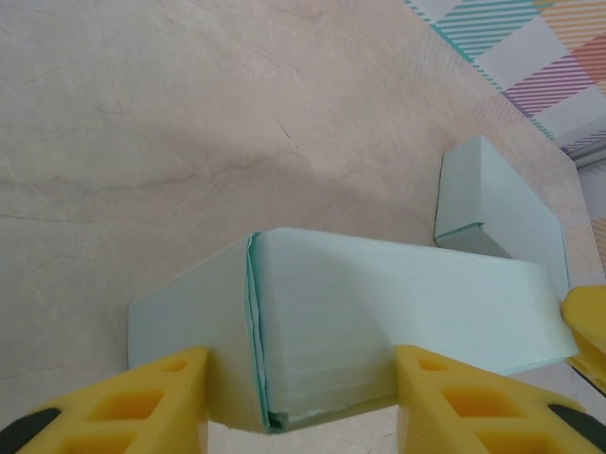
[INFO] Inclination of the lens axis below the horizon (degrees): 48
